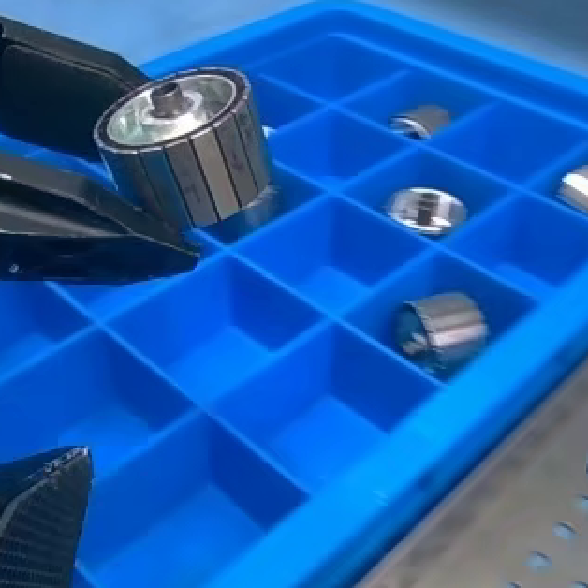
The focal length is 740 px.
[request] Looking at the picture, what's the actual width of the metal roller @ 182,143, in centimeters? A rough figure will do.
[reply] Something like 4 cm.
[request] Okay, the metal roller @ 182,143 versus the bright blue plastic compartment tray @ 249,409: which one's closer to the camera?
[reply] It looks like the metal roller is nearer.
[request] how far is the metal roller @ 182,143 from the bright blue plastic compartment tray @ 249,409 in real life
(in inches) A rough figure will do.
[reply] It's about 4 in.
